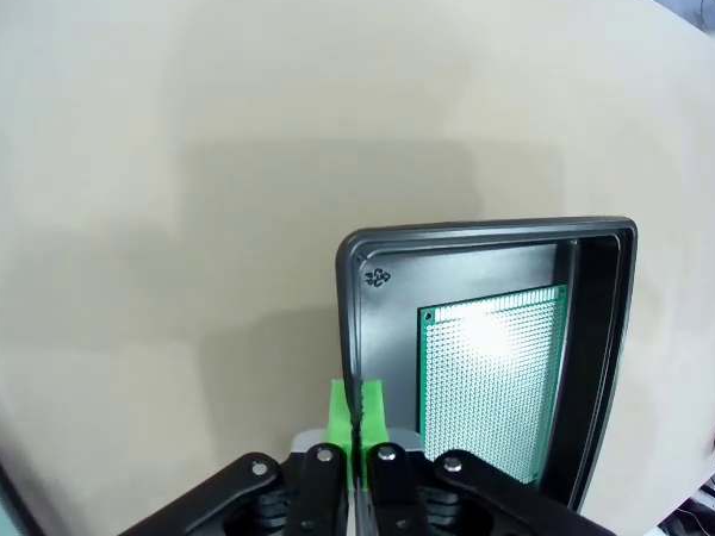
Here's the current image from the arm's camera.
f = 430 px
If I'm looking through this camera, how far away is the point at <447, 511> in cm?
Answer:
9.4 centimeters
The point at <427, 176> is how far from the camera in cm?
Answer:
20.6 centimeters
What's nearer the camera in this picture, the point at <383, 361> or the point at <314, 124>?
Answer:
The point at <383, 361>
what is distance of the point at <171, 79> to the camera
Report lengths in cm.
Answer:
16.1 centimeters
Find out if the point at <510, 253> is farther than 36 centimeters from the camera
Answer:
No
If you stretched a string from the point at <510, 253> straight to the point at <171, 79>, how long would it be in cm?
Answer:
16.0 centimeters
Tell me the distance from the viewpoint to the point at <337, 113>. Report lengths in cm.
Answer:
18.7 centimeters
